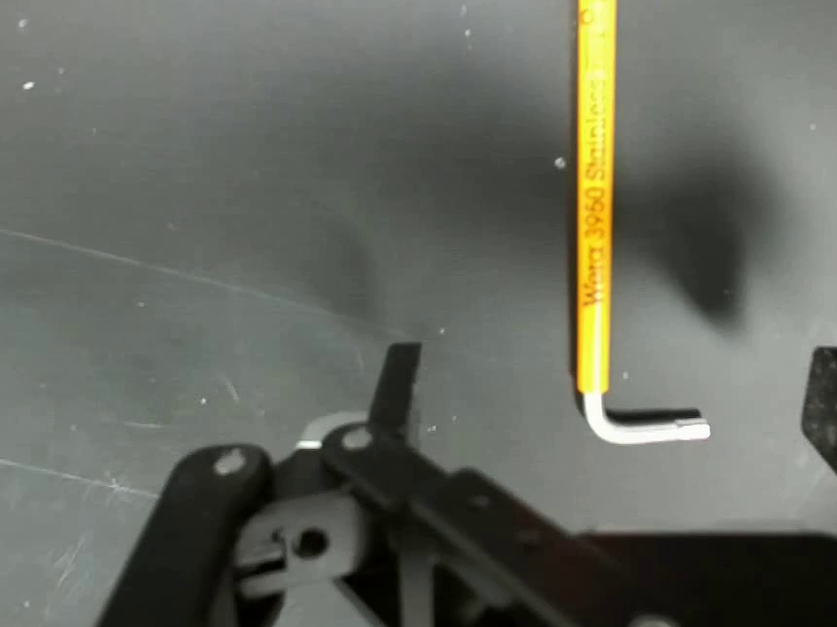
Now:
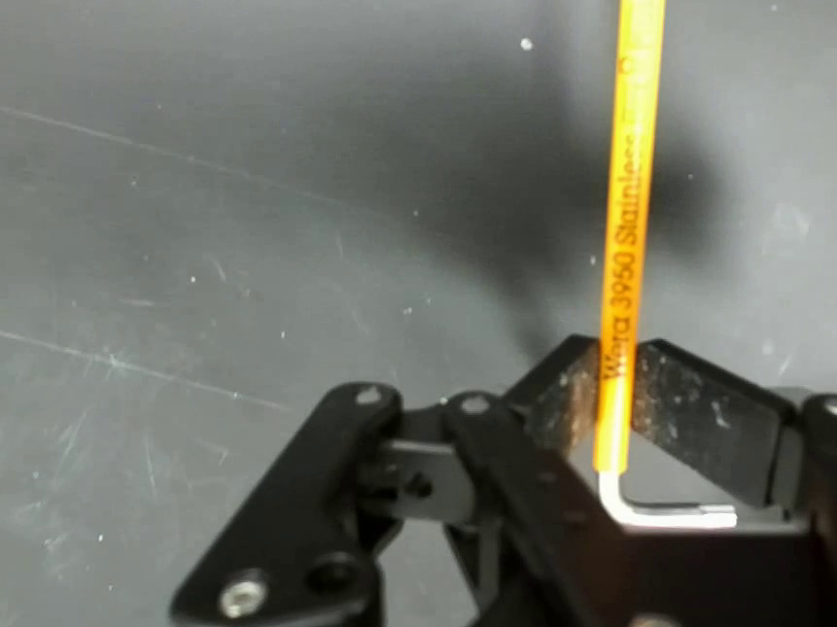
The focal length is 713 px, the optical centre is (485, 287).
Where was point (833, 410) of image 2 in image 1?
on the gripper
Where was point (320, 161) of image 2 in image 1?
[341, 280]
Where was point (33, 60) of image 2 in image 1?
[34, 181]
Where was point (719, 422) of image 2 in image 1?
on the gripper
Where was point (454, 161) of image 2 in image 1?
[483, 278]
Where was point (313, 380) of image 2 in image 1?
hidden
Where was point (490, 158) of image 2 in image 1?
[521, 275]
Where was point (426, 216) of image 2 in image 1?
[452, 333]
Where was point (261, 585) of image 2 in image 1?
on the gripper
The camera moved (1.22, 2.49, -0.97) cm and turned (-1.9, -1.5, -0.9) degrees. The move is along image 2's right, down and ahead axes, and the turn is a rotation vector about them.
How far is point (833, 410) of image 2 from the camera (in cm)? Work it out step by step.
Match in image 1: it moves with the camera, so can't triangulate
Estimated depth ~ 12.1 cm
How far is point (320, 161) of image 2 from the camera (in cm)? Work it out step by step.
Match in image 1: (341, 280)
Lens distortion: small
Corrected for the turn = (341, 280) rotated by (1.9, 1.5, 0.9) degrees = (361, 254)
Parallax in y = 254 - 161 = 93 px
Pixels from centre = 254 - 287 = -33 px
Depth = (focal length * move down - pixels from centre * move ahead) / parallax = (713 * 2.49 - (-33) * (-0.97)) / 93 = (1775.37 - 32.01) / 93 = 1743.36 / 93 = 18.7 cm
